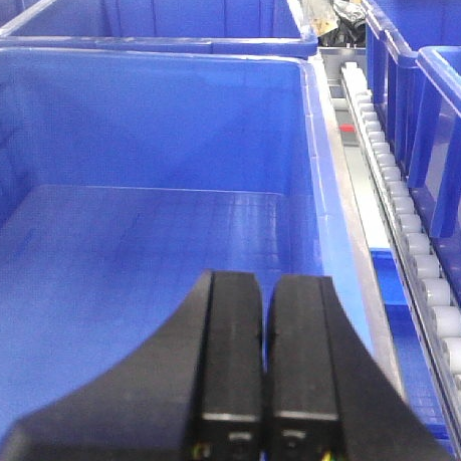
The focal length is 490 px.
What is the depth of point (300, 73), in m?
0.477
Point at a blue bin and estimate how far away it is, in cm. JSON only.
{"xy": [217, 16], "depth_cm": 96.0}
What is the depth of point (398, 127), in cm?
63.8
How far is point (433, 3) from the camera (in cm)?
82.1
